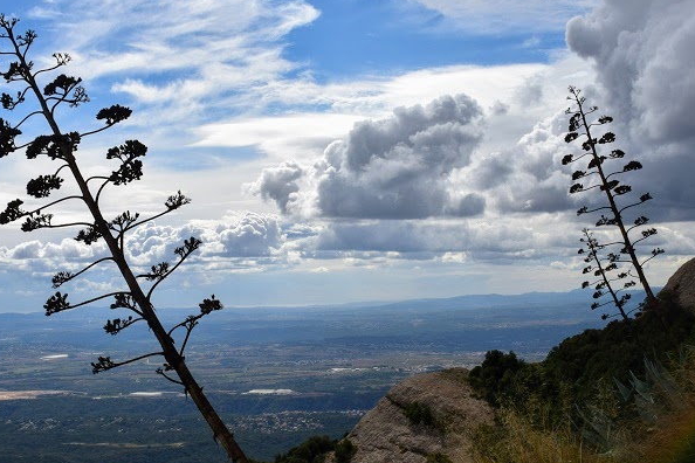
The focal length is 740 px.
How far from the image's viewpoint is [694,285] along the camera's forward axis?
2231cm

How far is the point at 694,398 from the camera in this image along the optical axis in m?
7.77

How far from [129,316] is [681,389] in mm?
6265

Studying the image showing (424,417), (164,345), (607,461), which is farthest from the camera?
(424,417)

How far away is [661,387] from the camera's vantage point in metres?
8.40

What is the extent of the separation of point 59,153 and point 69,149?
15cm

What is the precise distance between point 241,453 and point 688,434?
193 inches

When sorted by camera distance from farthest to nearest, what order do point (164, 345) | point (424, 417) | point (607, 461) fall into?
1. point (424, 417)
2. point (164, 345)
3. point (607, 461)

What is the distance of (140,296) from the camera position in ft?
27.7

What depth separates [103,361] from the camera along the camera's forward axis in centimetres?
836

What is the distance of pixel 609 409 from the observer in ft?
25.8

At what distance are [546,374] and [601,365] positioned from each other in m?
6.56

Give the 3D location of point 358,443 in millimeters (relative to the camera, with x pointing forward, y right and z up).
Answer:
(15890, 236, -4594)

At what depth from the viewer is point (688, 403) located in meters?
7.70

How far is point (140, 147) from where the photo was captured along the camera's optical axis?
922cm

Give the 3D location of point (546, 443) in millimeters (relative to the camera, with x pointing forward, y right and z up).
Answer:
(5372, 1452, -1551)

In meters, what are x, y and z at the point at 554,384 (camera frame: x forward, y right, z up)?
(14.51, 4.06, -3.01)

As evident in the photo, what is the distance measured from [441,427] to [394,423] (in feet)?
4.63

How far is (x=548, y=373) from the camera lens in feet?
56.5

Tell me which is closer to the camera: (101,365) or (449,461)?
(449,461)

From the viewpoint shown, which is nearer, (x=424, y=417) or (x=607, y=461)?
(x=607, y=461)

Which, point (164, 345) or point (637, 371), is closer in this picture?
point (164, 345)

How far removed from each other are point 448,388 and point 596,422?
9235 mm
